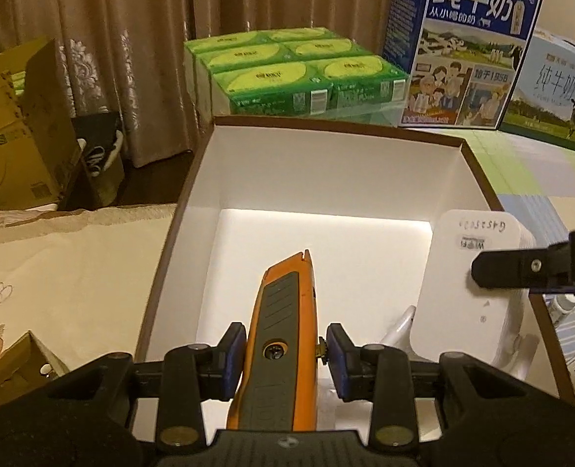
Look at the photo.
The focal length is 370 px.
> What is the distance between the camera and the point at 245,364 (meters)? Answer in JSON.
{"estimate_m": 0.12}
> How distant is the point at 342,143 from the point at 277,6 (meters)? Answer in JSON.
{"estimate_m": 1.20}
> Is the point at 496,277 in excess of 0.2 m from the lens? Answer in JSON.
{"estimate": false}
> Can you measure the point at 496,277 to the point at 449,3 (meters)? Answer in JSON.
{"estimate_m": 0.44}
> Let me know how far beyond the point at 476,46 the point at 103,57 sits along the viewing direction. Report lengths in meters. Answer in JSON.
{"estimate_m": 0.80}
